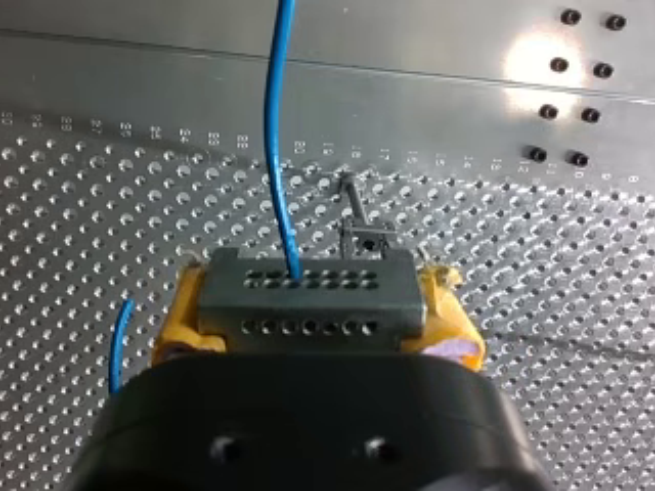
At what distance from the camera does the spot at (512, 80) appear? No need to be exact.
0.44 metres

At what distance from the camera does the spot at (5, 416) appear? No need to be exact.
0.53 metres

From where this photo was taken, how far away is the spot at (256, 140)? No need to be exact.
0.45 metres

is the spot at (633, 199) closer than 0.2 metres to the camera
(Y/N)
N

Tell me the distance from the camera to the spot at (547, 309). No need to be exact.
0.50 metres

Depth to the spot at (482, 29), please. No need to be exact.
0.43 metres

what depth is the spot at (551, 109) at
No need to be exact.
0.45 metres

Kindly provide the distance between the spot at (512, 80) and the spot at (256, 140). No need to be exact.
0.19 metres

